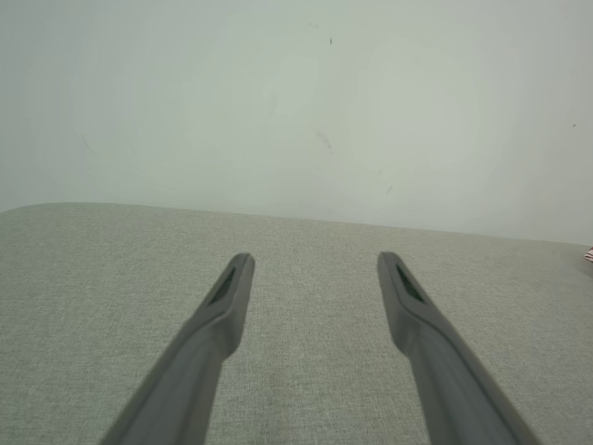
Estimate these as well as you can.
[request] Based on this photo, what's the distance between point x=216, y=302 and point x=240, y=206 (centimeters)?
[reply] 56.7
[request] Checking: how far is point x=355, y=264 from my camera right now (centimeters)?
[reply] 34.0
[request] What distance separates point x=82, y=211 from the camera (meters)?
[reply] 0.387
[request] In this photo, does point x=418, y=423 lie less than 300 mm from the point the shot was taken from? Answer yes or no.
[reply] yes
